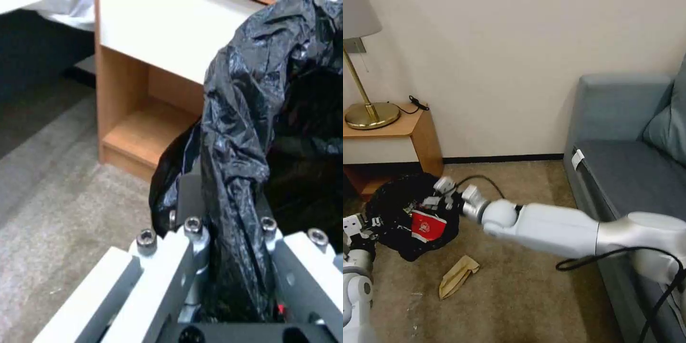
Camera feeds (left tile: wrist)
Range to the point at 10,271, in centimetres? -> Around 50 centimetres.
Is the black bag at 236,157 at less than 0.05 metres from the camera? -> No
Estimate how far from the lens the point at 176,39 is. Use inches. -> Close to 20 inches.
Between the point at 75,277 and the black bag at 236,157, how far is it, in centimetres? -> Best guess: 50 centimetres.
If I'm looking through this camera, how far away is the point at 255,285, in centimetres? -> The point at 255,285 sits about 8 centimetres away.
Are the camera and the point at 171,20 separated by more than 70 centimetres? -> No
